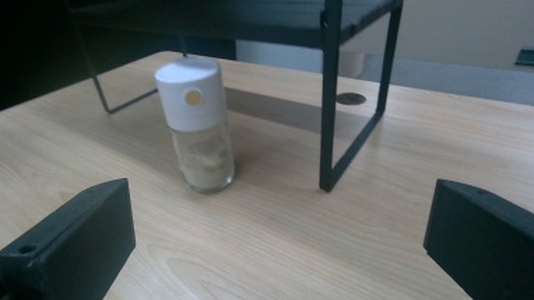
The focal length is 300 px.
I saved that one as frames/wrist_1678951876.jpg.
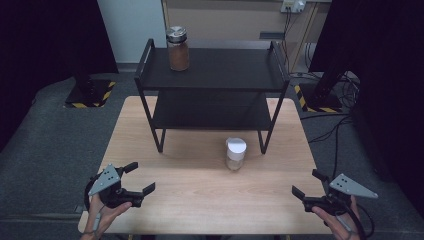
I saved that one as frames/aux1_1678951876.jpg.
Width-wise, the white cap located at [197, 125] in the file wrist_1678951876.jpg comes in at 7 centimetres.
